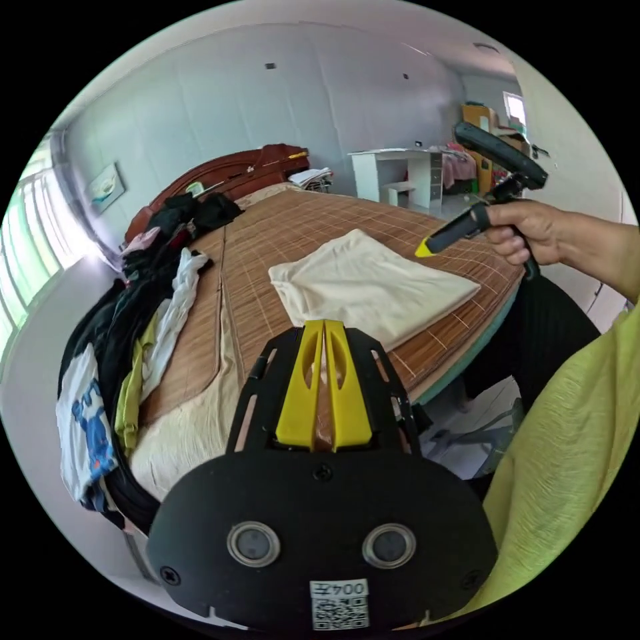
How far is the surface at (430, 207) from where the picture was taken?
Close to 2841 millimeters.
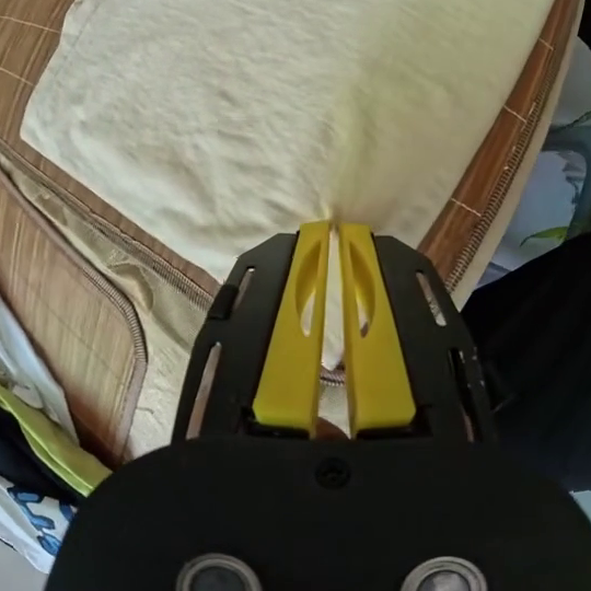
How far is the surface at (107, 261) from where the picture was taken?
Close to 337 millimeters.
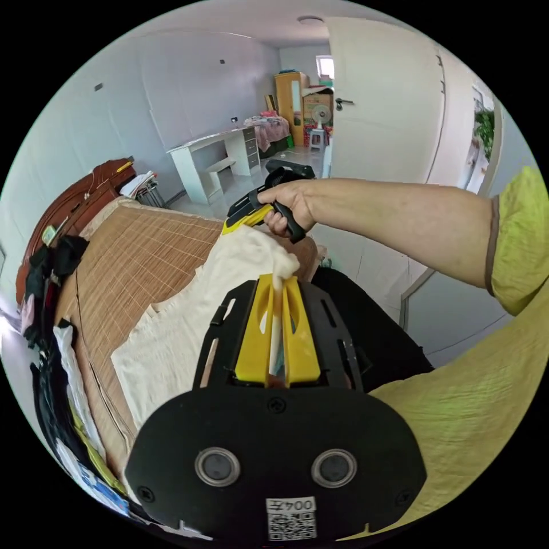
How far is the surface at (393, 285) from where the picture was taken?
Close to 1419 millimeters.
